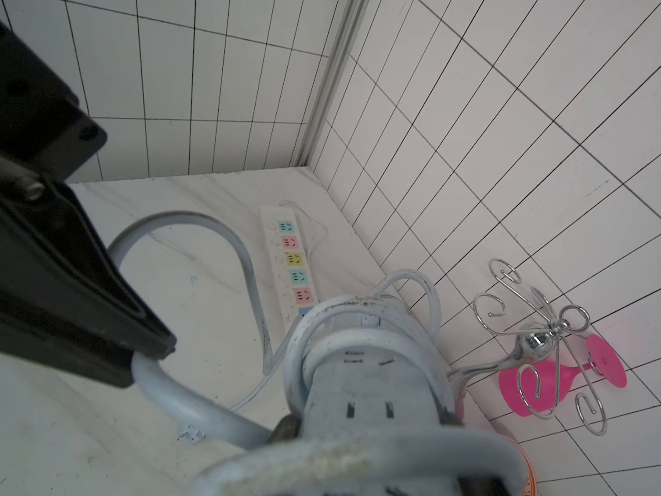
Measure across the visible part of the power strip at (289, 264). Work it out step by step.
Actual span ~ 7.5 cm
Endpoints: (271, 268), (307, 261)
Span in the image = sqrt((307 - 271)**2 + (268 - 261)**2) = 37 px
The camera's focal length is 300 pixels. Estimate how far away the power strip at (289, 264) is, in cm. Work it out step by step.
Depth = focal length * actual span / span in the image = 300 * 7.5 / 37 = 60.8 cm
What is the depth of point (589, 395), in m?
0.48
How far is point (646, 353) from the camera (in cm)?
42.1
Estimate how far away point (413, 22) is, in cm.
57.1
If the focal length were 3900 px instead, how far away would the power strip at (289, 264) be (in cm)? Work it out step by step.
Depth = focal length * actual span / span in the image = 3900 * 7.5 / 37 = 790.5 cm
